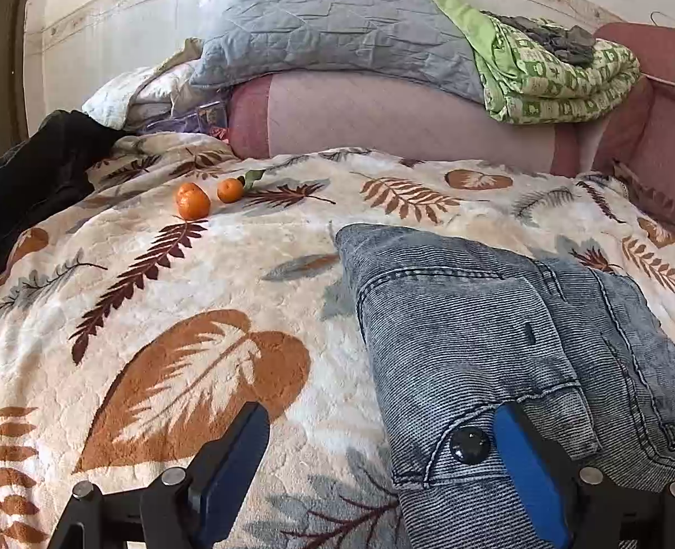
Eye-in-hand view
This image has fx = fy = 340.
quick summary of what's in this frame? A gripper with blue pads is over a bed or sofa with a leaf-print blanket, a folded denim item, two small orange fruits, and cushions and bedding at the back.
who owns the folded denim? Can't tell who owns it from a photo.
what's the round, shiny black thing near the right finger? a button or snap
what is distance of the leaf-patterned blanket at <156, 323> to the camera 227 millimeters
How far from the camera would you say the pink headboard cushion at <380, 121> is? 625 millimeters
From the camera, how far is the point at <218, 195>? 416 millimeters
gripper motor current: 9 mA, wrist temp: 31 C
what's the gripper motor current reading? 9 mA
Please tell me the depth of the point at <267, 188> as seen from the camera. 457 millimeters
